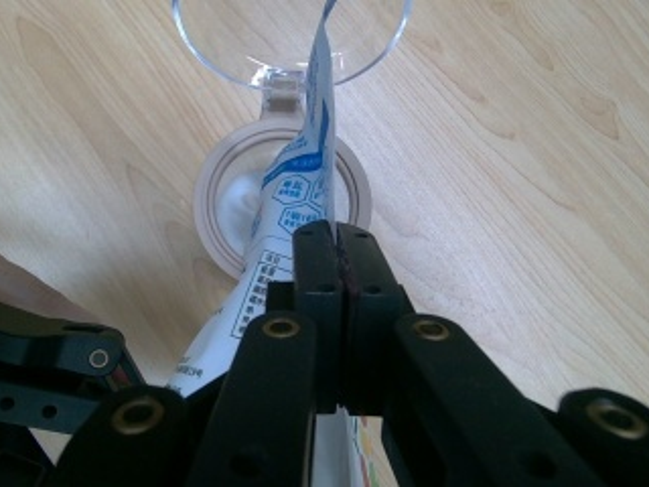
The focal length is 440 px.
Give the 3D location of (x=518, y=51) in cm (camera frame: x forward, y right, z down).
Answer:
(32.2, 13.7, -13.6)

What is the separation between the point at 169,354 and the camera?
26.4cm

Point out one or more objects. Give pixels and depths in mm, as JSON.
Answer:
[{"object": "white printed pouch", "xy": [301, 183], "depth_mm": 155}]

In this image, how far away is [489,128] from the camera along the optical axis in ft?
1.021

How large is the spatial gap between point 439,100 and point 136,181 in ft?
0.688

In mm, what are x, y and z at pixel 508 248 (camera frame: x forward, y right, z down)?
(302, 121, 3)

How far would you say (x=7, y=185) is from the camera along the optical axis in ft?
0.859

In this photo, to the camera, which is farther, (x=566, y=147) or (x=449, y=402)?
(x=566, y=147)

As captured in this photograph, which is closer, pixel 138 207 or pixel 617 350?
pixel 138 207

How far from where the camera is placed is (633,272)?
312mm

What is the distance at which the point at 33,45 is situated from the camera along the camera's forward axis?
27.5 centimetres

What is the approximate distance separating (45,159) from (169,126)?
8.1cm

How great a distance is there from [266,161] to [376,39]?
6.23 inches

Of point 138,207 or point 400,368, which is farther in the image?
point 138,207

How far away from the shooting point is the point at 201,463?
4.8cm

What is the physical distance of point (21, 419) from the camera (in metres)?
0.105

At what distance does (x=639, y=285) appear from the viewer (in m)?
0.312
